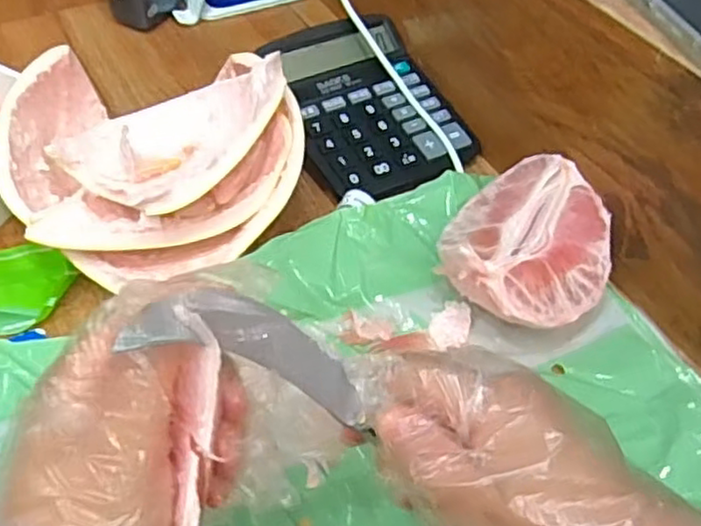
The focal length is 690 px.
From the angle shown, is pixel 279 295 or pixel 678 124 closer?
pixel 678 124

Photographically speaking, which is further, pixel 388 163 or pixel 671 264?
pixel 388 163

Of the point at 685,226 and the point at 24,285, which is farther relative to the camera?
the point at 24,285

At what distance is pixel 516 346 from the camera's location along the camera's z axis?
0.395m

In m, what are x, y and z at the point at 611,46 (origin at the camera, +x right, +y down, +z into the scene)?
(0.139, -0.116, 0.362)

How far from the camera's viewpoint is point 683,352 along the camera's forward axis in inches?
15.67

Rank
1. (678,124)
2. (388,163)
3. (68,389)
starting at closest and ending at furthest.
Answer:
(68,389) < (678,124) < (388,163)

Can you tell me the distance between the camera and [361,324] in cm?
39.8

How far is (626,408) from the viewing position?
364 mm

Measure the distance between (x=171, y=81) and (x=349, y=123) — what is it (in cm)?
16.5

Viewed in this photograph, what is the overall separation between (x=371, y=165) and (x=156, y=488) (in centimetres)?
29.7

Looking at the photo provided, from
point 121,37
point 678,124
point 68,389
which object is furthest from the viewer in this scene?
point 121,37

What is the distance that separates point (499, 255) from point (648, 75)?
11.9cm

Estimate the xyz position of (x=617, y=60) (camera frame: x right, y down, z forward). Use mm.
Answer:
(143, -109, 363)

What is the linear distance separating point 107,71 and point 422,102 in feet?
0.837

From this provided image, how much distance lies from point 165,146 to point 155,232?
66mm

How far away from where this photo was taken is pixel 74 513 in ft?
0.669

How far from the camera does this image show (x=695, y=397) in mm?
353

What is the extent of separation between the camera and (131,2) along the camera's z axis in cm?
57.8

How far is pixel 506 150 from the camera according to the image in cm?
48.0

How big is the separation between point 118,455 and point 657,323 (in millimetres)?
321

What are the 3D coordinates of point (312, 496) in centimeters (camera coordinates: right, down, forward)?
(-1.8, 11.1, 32.9)

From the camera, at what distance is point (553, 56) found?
0.401 m
